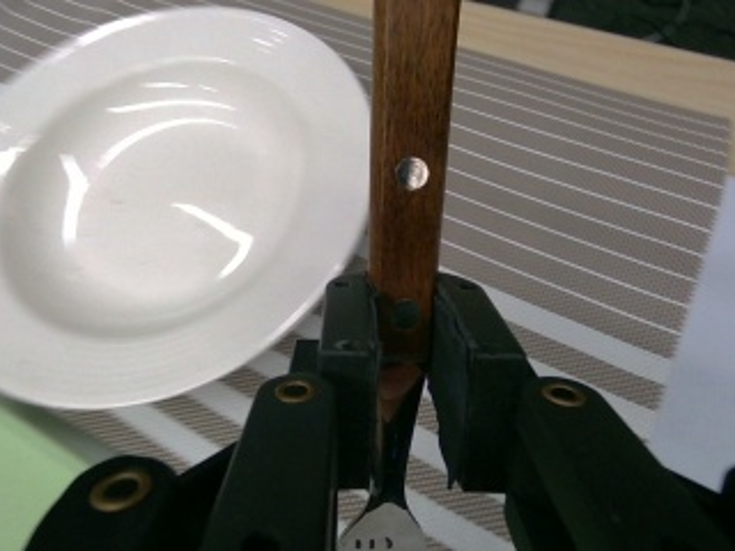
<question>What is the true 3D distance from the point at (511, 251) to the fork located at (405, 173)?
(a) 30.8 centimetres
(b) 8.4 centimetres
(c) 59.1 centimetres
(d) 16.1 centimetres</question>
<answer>(d)</answer>
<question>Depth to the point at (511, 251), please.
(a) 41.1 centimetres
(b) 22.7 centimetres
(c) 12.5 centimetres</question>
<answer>(b)</answer>
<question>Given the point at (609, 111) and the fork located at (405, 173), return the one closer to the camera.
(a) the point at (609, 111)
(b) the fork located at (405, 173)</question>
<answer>(b)</answer>
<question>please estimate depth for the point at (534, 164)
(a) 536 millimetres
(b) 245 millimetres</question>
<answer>(b)</answer>
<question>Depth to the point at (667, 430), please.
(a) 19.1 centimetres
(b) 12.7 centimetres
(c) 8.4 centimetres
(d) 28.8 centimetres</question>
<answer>(a)</answer>
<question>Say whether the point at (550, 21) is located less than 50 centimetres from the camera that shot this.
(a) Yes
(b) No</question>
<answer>(a)</answer>
